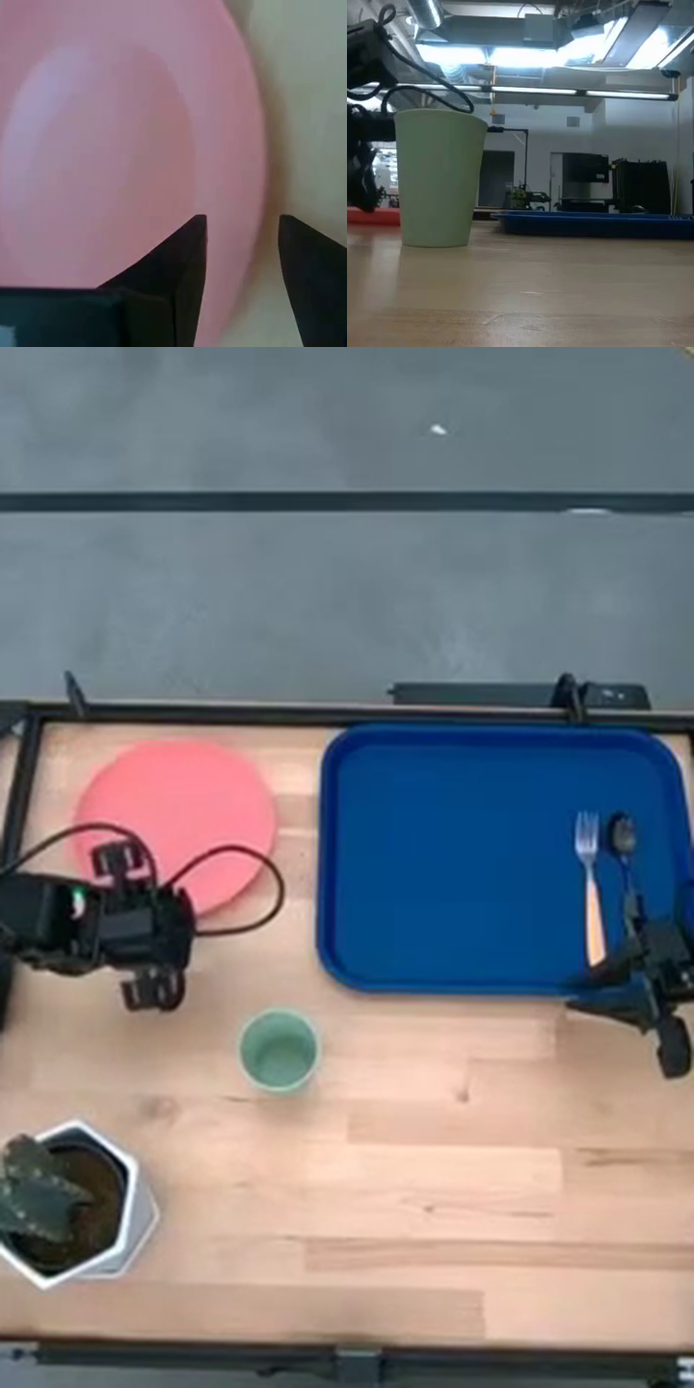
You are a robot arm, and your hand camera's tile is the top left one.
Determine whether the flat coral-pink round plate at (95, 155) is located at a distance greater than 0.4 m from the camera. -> No.
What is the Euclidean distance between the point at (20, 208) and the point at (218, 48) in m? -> 0.183
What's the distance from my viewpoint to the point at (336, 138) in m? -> 0.123
